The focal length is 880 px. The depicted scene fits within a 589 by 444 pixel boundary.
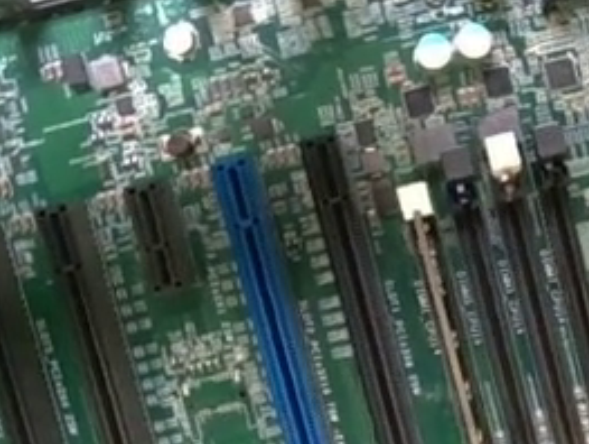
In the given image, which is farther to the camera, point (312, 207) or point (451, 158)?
point (312, 207)

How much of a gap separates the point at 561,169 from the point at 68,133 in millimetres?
114

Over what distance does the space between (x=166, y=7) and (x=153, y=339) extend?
0.078 meters

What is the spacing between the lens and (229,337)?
21.4 centimetres

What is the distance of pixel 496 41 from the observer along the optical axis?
0.202m

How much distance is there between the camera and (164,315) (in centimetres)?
21.6

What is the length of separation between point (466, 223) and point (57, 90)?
0.100 metres

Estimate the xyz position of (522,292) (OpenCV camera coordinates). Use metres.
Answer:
(0.053, 0.016, 0.199)

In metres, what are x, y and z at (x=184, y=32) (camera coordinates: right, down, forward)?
(-0.024, -0.043, 0.211)

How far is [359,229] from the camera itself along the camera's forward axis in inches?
7.99

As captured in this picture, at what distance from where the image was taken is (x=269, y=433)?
0.213 metres

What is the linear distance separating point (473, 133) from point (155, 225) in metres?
0.075

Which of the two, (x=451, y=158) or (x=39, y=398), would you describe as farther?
(x=39, y=398)

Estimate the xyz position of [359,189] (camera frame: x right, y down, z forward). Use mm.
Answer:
(16, -8, 208)

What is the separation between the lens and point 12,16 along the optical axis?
215 mm

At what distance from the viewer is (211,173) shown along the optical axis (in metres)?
0.205

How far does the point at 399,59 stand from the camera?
8.12 inches

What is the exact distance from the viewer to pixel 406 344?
0.207 metres

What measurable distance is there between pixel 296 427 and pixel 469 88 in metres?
0.087

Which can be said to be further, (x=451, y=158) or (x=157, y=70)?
(x=157, y=70)
